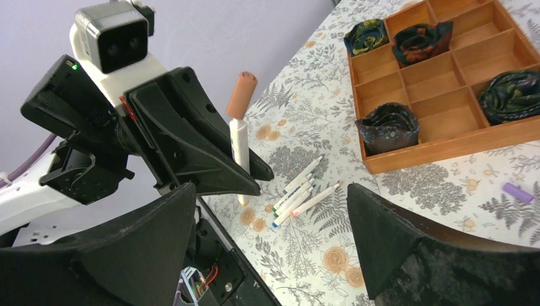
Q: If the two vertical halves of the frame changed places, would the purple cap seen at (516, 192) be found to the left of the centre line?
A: Yes.
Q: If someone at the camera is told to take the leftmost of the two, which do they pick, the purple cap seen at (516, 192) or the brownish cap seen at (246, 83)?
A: The brownish cap.
